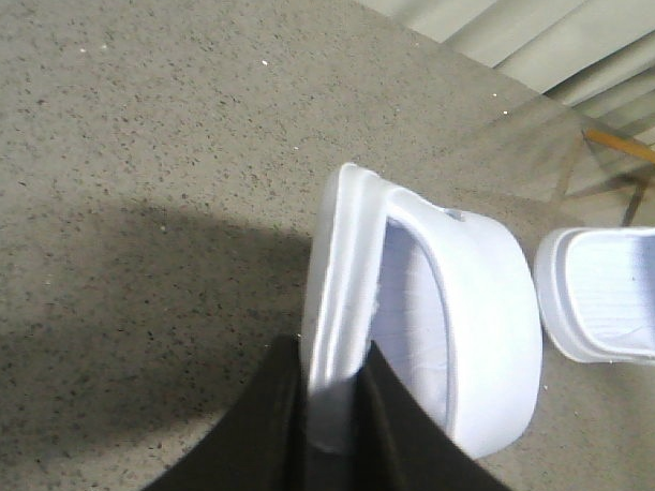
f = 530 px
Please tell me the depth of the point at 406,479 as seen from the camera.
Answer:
6.7cm
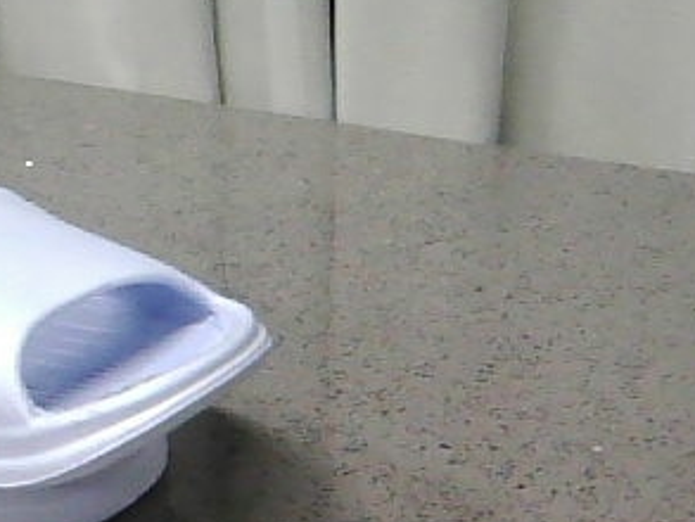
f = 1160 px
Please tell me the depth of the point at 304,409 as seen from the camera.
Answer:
41.5cm
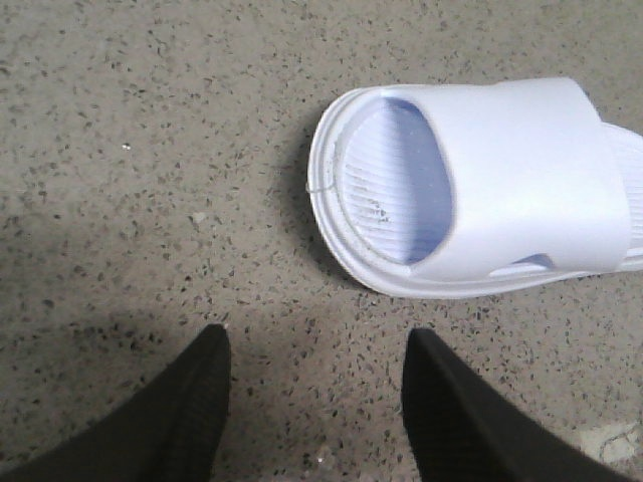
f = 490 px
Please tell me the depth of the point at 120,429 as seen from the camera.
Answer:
7.0cm
